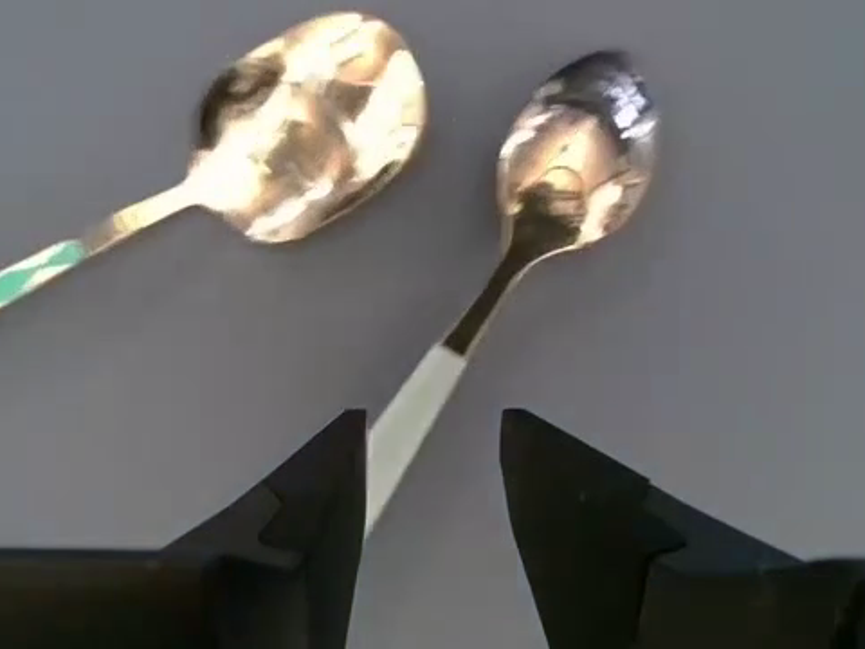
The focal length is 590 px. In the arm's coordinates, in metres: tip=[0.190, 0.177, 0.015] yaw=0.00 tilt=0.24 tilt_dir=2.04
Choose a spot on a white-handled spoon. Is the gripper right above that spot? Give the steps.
White-handled spoon: pixel (518, 253)
Spot straight below the gripper: (433, 411)
Error right in the image: about 0.016 m
Error up in the image: about 0.034 m
Image right, in the arm's axes = (cos(yaw), sin(yaw)) = (cos(0.00), sin(0.00)) = (1.000, 0.000)
Image up, in the arm's axes = (-sin(yaw), cos(yaw)) = (0.000, 1.000)
Move = error right * image right + error up * image up = 0.016 * (1.000, 0.000) + 0.034 * (0.000, 1.000) = (0.016, 0.034) m
Goal = tip + move = (0.190, 0.177) + (0.016, 0.034) = (0.206, 0.211) m
Distance to move = sqrt(0.016^2 + 0.034^2) = 0.038 m
Lined up (within 0.02 m)? 0.038 >= 0.02, so no
